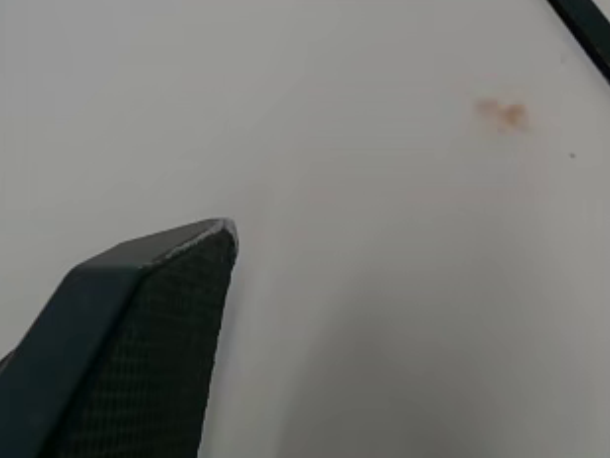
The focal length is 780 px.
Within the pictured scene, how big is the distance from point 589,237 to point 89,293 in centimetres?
8.0

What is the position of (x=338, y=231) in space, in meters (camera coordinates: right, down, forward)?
(0.005, 0.000, 0.125)

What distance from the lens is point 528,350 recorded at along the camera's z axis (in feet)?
0.365

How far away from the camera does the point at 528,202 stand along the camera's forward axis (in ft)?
0.417

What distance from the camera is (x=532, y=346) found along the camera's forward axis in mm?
112

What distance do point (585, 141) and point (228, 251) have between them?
67 millimetres

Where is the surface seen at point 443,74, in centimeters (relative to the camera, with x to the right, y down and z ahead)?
(2.6, -3.0, 14.5)

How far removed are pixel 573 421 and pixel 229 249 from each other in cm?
5.3

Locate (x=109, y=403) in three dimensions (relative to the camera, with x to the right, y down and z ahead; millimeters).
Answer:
(-16, 14, 70)

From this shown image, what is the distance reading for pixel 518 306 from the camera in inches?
4.55

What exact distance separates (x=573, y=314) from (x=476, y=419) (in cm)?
2.3

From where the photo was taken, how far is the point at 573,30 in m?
0.152

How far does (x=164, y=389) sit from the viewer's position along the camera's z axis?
3.24 inches

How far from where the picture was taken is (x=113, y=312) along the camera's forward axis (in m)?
0.073

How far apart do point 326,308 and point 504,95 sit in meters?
0.056

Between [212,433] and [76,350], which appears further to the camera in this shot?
[212,433]

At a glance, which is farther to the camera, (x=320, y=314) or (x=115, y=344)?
(x=320, y=314)

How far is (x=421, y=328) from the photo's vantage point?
11.4cm

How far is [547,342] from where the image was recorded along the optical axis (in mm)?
112

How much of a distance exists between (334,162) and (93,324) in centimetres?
6.8
